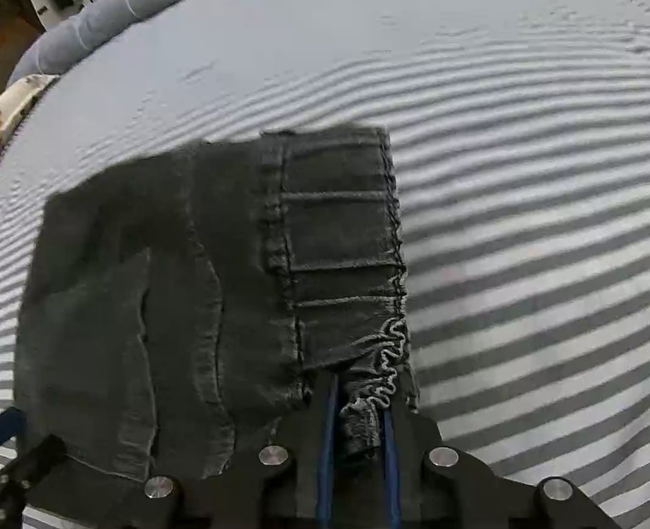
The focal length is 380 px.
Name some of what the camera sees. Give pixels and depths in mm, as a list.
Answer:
- pants (167, 301): 147 mm
- elastic waistband (368, 411): 96 mm

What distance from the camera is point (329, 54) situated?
1.008 feet

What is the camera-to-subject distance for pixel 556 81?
22.1cm

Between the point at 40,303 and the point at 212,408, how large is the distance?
154mm

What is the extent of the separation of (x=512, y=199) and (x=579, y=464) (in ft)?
0.449

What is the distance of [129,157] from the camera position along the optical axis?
315 millimetres

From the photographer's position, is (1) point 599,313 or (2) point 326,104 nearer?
(1) point 599,313

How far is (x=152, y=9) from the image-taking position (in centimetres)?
74.4

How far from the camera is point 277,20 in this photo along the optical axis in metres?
0.400

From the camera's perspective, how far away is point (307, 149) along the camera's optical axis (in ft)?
0.438

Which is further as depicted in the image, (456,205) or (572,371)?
(456,205)

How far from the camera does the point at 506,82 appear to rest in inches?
9.09

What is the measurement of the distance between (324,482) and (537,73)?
30.2cm

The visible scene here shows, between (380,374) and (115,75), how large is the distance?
0.663m

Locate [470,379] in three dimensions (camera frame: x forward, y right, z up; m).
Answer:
(0.145, 0.061, -0.048)

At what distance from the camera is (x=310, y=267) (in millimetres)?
121

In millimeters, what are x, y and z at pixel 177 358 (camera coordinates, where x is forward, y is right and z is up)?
(138, -59, -37)

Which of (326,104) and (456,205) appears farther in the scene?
(326,104)
